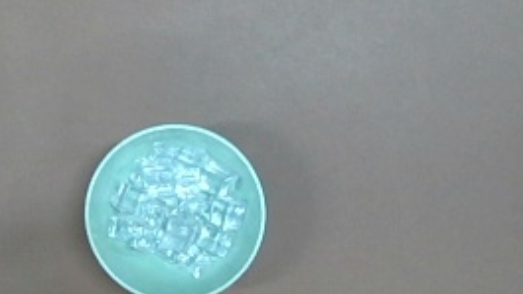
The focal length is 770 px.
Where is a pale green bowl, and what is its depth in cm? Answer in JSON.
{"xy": [139, 271], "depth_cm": 59.5}
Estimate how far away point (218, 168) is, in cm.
58.9
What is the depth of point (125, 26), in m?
0.601
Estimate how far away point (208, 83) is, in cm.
60.6
